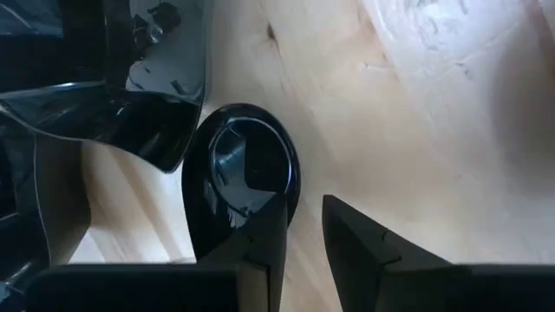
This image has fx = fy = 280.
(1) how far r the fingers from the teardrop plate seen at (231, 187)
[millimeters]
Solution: 32
